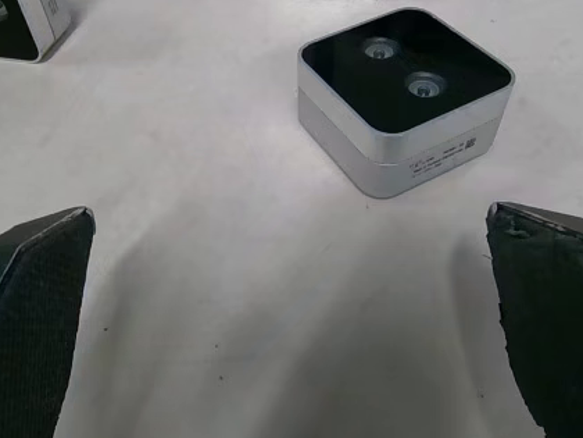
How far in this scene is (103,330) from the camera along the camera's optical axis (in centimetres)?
11.9

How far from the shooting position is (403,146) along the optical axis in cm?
12.8

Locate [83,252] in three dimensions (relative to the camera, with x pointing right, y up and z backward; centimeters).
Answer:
(-3.6, -0.6, -9.2)

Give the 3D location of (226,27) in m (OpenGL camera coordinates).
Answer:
(-0.023, 0.069, -0.193)

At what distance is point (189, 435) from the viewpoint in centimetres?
10.6

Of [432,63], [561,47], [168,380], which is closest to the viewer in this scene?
[168,380]

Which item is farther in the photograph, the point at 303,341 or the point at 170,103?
the point at 170,103

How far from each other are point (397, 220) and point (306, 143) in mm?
35

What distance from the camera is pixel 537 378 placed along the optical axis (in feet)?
0.280

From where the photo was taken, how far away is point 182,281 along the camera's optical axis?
12.6 cm

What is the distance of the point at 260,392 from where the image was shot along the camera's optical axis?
111mm

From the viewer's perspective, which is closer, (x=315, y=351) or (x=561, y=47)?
(x=315, y=351)

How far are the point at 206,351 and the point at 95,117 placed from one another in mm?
87

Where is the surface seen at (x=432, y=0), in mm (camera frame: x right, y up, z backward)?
(51, 79, -200)

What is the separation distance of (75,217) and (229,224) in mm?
51

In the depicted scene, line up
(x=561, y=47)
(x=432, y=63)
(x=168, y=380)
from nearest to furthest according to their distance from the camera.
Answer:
(x=168, y=380)
(x=432, y=63)
(x=561, y=47)

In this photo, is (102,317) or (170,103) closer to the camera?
(102,317)

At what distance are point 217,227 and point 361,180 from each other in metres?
0.038

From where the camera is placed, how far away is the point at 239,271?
0.128 m

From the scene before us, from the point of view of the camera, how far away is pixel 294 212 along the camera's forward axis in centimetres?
13.9

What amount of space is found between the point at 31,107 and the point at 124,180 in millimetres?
51

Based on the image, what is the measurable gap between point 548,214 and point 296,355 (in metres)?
0.054

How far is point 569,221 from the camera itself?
9.0cm
